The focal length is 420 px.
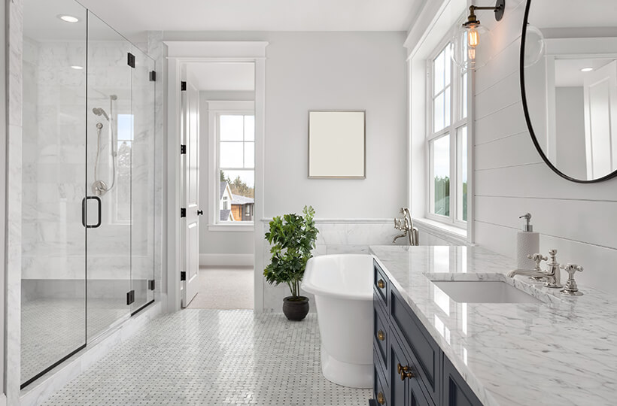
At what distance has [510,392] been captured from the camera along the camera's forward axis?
1.96 ft

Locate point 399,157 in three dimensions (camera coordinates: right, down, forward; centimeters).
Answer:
(84, -42, 387)

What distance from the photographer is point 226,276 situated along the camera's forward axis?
5.50 meters

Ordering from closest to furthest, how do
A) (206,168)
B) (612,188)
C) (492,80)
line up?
(612,188) → (492,80) → (206,168)

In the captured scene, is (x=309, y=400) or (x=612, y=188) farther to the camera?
(x=309, y=400)

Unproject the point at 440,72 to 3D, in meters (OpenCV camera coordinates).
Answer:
(1.07, -1.06, 3.41)

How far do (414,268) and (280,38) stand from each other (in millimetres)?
2927

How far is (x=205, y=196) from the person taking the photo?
20.0ft

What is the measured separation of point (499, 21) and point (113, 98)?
253cm

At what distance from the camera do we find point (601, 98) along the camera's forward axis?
1163 mm

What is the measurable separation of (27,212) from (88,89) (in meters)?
0.94

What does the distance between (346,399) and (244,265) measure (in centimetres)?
407

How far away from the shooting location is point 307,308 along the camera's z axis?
143 inches

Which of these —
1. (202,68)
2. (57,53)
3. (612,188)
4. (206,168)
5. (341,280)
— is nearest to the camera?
(612,188)

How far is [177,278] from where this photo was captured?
12.7 ft

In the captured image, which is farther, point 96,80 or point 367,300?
point 96,80

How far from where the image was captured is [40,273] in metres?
2.28

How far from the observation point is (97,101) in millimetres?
2797

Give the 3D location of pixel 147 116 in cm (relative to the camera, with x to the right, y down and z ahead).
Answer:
(-139, -74, 363)

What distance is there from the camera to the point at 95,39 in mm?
2791

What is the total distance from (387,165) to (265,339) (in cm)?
187

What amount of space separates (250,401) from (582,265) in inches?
66.5

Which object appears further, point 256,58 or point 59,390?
point 256,58
